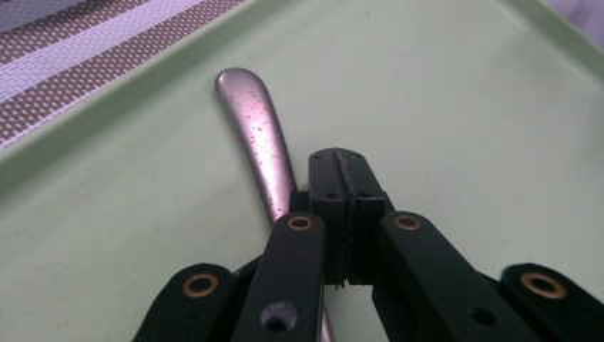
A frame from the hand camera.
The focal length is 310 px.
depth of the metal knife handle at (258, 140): 11.0cm
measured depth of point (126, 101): 9.8cm
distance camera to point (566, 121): 17.0cm
